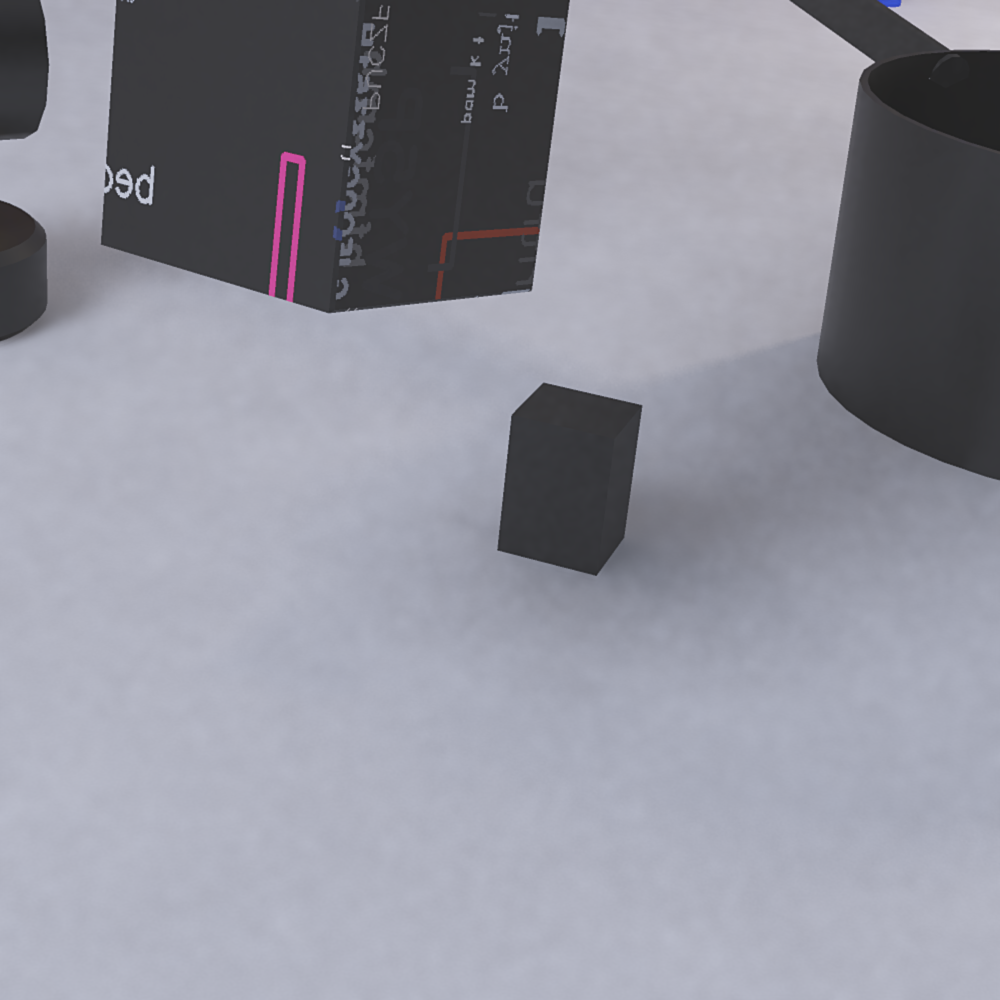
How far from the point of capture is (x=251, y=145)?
1.267ft

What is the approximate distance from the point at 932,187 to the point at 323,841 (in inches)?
13.51

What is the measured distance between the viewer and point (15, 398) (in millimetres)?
662

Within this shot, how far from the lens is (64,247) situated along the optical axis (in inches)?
31.67

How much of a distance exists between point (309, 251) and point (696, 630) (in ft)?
0.73

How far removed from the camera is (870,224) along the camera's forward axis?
695mm

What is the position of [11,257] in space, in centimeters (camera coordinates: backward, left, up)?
(-69.4, 17.9, 8.9)

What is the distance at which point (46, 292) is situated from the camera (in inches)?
28.70

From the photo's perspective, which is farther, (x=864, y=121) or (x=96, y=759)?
(x=864, y=121)

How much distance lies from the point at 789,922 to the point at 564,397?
0.20m

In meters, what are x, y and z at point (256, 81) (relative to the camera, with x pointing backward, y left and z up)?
(-0.382, 0.049, 0.085)

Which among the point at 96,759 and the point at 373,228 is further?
the point at 96,759

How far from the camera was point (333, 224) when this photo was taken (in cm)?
37.5

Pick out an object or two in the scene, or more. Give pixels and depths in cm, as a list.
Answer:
- block (568, 477): 57.4 cm

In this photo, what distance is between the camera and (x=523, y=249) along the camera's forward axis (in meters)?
0.42

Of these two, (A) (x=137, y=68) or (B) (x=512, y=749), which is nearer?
(A) (x=137, y=68)

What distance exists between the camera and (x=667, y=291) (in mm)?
826

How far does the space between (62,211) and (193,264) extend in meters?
0.47
